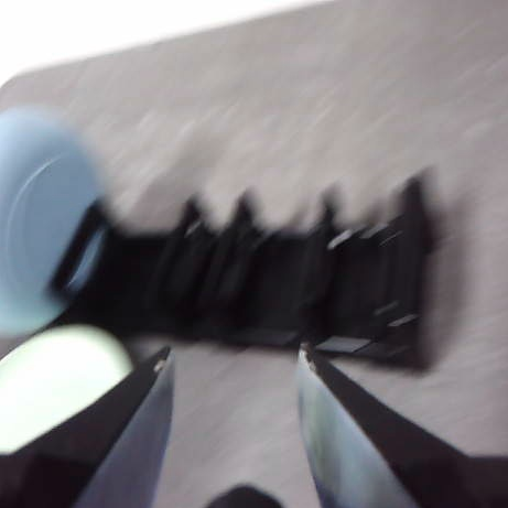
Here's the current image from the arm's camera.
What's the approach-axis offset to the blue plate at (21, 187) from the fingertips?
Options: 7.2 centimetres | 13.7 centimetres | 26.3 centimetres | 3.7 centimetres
26.3 centimetres
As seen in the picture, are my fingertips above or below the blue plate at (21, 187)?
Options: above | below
below
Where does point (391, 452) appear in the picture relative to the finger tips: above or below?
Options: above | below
below
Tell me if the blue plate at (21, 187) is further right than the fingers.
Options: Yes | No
No
